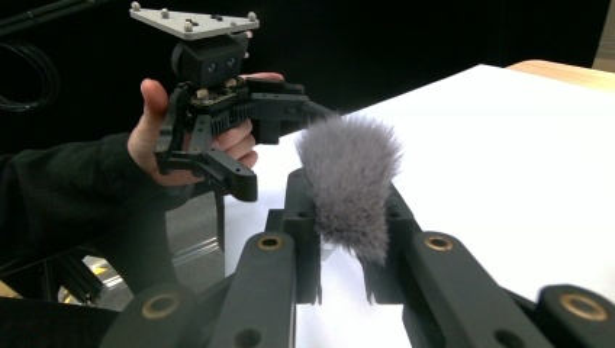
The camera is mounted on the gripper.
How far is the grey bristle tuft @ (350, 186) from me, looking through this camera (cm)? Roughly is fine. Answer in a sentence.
The grey bristle tuft @ (350, 186) is at a depth of 8 cm.
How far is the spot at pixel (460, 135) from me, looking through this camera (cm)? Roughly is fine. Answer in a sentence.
The spot at pixel (460, 135) is at a depth of 40 cm.
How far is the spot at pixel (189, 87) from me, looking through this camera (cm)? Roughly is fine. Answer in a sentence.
The spot at pixel (189, 87) is at a depth of 25 cm.
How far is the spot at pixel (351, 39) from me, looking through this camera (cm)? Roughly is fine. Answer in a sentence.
The spot at pixel (351, 39) is at a depth of 101 cm.
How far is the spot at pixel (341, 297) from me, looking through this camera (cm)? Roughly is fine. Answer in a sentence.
The spot at pixel (341, 297) is at a depth of 25 cm.
